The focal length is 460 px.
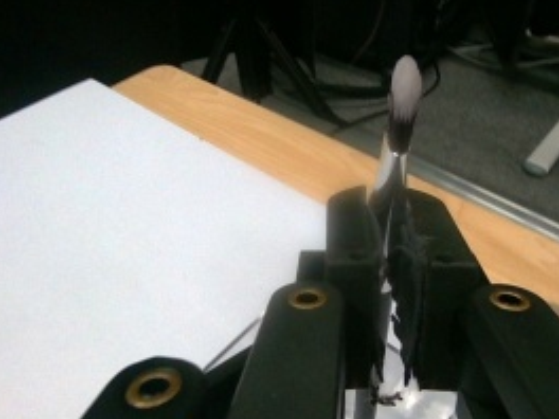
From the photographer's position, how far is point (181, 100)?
22.40 inches

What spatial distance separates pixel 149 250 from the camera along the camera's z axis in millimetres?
374

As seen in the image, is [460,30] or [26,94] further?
[460,30]

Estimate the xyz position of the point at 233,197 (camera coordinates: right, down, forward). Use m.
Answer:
(-0.038, -0.010, 0.407)

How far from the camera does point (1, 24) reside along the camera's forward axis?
100.9 centimetres

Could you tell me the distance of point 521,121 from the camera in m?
1.504

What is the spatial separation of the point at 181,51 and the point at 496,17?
122.8cm

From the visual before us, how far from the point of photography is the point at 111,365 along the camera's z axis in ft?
1.010

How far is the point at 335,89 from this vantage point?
1.663m

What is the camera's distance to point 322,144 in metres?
0.483

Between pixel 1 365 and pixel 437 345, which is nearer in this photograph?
pixel 437 345

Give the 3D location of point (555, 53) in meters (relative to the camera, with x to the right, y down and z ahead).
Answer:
(1.147, -0.649, 1.777)

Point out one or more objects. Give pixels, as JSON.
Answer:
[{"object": "slim make-up brush", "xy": [392, 128]}]

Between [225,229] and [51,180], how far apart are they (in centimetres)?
18.2

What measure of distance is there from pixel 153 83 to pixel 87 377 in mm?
399

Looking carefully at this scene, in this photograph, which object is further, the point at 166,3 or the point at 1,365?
the point at 166,3

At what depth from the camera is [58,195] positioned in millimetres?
431

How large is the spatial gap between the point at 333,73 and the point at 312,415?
5.913 feet
